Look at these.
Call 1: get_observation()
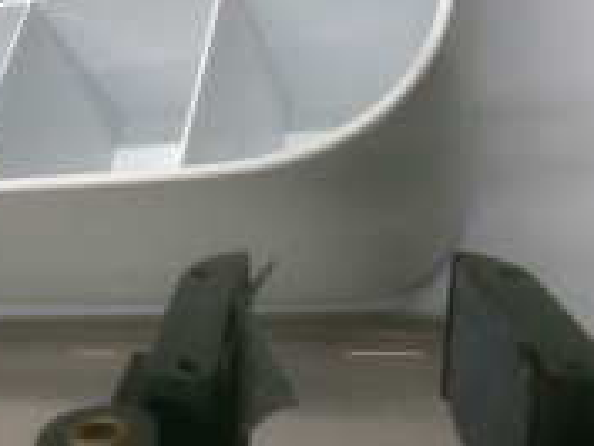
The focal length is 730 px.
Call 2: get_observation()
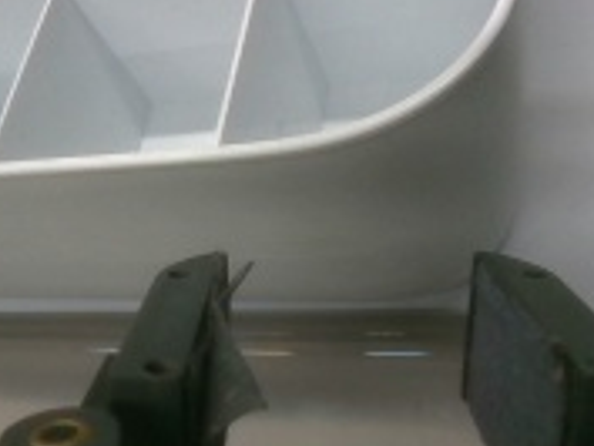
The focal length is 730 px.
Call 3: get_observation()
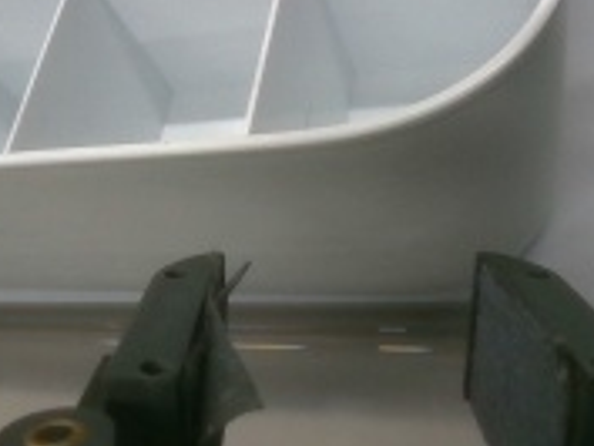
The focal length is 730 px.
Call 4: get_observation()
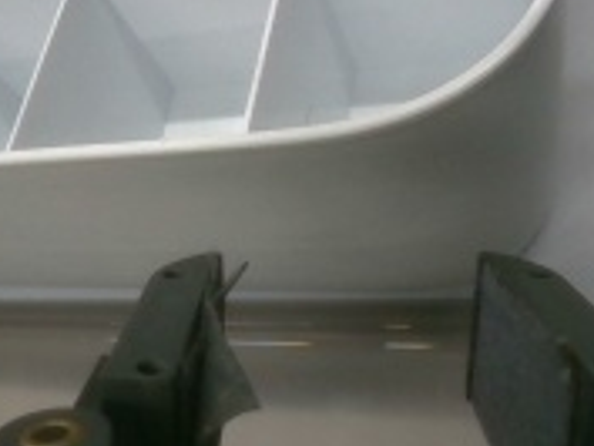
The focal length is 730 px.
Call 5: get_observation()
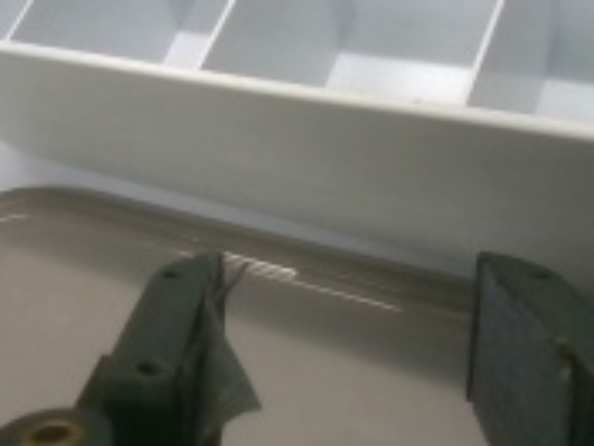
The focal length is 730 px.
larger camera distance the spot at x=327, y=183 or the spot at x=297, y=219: The spot at x=297, y=219.
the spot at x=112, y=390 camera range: 7.1 centimetres.
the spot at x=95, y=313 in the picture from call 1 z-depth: 20.9 centimetres.
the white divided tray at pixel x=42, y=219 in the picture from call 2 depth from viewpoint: 15.4 centimetres.
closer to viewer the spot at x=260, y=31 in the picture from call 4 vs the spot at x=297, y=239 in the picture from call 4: The spot at x=297, y=239 in the picture from call 4.
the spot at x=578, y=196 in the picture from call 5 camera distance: 12.0 centimetres.
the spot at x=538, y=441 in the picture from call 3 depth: 8.0 centimetres.
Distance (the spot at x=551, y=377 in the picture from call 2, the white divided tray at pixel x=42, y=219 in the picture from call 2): 11.4 centimetres.
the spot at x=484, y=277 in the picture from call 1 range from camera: 9.3 centimetres.
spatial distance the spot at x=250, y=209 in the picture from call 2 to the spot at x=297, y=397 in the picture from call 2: 5.6 centimetres.
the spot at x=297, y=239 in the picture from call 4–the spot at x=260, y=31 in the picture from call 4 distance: 7.3 centimetres.
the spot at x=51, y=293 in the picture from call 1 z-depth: 20.4 centimetres.
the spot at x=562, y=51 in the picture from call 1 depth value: 21.0 centimetres.
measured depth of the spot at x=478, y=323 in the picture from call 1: 9.0 centimetres.
